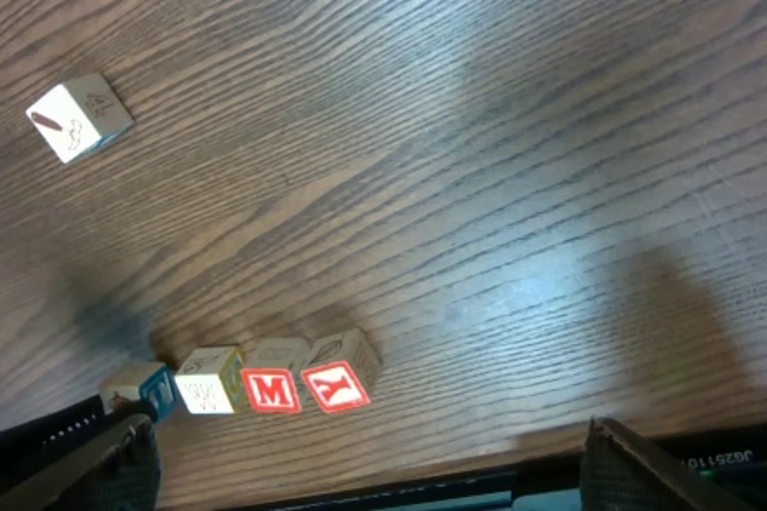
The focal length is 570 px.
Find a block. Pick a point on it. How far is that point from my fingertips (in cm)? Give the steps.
Where the fingertips would meet: pixel (365, 448), depth ≈ 9.5 cm
Block: pixel (80, 115), depth ≈ 26.5 cm
Ahead = object depth − fingertip depth = 26.5 − 9.5 = 17.0 cm
Right of the fingertips ≈ -13.5 cm
Down from the fingertips ≈ -9.4 cm
Distance = √(ahead² + right² + down²) = √(17.0² + (-13.5)² + (-9.4)²) = 23.7 cm
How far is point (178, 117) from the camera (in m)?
0.287
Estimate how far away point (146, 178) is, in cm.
30.9
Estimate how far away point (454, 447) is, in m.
0.343
